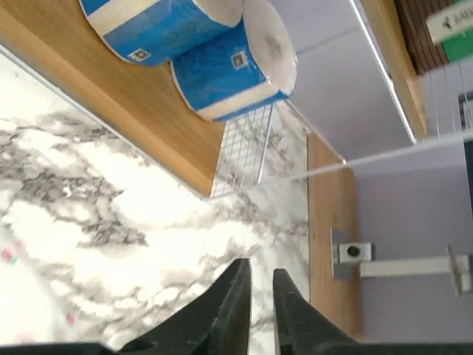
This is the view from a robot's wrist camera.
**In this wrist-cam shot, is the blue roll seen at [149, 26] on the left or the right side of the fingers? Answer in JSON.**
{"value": "left"}

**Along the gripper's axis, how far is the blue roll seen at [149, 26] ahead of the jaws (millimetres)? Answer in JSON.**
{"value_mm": 257}

